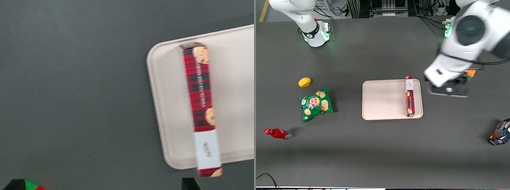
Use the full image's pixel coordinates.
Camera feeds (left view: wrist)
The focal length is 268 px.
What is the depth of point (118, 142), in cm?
56.4
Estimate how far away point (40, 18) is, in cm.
52.2
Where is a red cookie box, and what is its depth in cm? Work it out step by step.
Position in the image: (201, 107)
Endpoints: (194, 46), (210, 175)
Size in the image = sqrt((210 - 194)**2 + (175 - 46)**2) = 130 px
Physical size ~ 23.2 cm
Distance from the camera = focal length * physical size / size in the image = 268 * 23.2 / 130 = 47.8 cm
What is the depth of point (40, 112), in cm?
56.5
